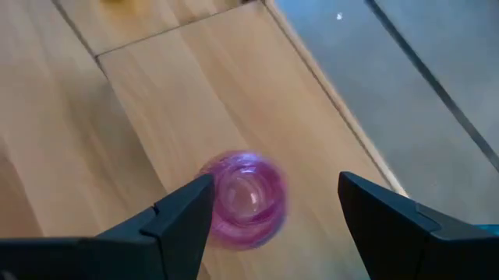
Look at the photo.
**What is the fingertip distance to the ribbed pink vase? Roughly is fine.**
19 millimeters

